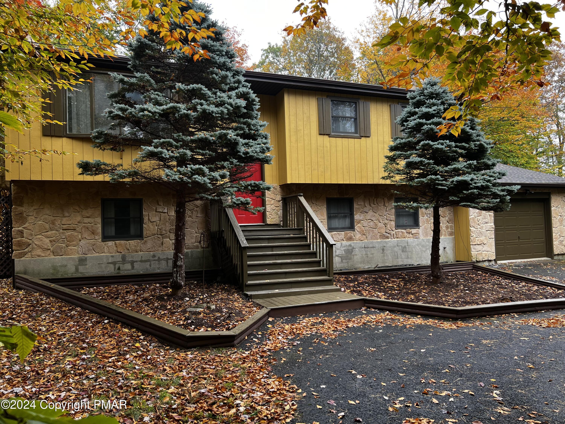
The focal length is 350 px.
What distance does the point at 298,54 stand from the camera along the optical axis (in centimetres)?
1975

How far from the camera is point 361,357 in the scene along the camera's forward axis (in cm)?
438

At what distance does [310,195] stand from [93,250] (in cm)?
580

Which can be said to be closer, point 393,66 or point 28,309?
point 393,66

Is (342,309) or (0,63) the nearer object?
(0,63)

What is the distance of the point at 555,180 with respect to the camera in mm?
11930

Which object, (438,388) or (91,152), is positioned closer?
(438,388)

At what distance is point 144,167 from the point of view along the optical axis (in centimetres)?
812

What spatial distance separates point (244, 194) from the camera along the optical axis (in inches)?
384

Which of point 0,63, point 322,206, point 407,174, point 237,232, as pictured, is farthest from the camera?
point 322,206

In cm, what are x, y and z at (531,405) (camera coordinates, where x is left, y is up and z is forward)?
(-229, -178, 320)

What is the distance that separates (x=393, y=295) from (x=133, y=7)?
680cm

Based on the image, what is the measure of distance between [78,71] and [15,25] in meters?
0.91

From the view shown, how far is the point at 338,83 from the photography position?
963 centimetres

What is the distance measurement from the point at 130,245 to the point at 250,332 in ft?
15.8

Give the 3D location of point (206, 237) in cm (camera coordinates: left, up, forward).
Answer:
(203, -67, 932)

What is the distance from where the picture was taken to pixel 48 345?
4324 millimetres

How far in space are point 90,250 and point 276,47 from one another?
17199mm

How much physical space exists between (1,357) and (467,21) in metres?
5.73

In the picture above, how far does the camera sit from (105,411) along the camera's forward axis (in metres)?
3.03

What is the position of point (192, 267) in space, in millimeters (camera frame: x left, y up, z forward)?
(2332, -1427, 8984)

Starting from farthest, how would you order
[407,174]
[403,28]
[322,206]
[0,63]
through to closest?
[322,206]
[407,174]
[0,63]
[403,28]

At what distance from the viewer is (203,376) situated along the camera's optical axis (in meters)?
3.72
